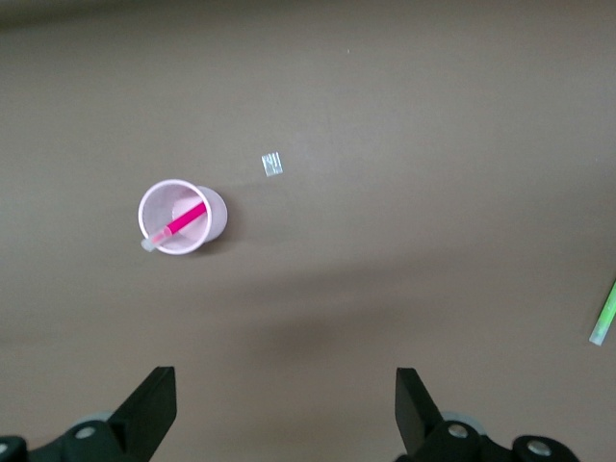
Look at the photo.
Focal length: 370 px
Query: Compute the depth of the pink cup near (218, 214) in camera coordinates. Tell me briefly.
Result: It's about 19.3 inches away.
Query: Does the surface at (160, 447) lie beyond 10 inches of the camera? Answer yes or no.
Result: yes
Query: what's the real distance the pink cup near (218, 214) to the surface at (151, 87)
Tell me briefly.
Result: I get 8.2 inches.
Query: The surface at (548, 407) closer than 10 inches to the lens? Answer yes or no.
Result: no
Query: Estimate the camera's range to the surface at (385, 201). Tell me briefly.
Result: Roughly 21.0 inches.
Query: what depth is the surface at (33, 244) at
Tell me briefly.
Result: The surface at (33, 244) sits about 21.6 inches away.
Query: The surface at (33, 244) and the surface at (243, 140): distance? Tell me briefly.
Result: Best guess: 13.9 inches.
